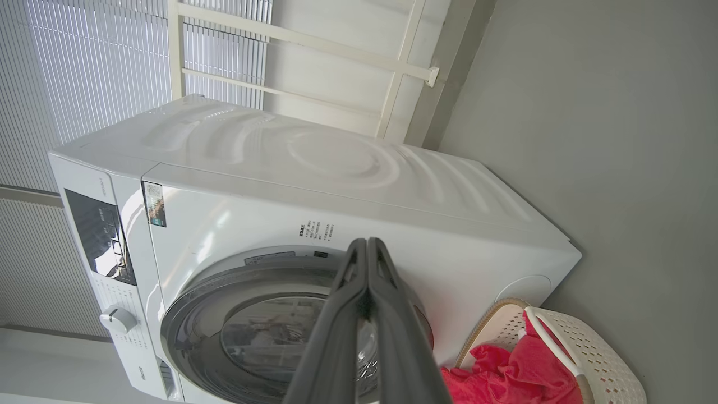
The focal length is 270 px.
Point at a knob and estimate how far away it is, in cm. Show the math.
Location: (118, 320)
Edges: (107, 308), (129, 330)
Size in pixels = √((129 − 107)² + (330 − 308)²) = 31 px
Physical size ≈ 5.3 cm
Distance from the camera = focal length × physical size ÷ size in pixels = 270 × 5.3 ÷ 31 = 46.2 cm
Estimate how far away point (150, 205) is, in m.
0.363
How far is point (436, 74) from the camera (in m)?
1.093
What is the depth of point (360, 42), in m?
1.105
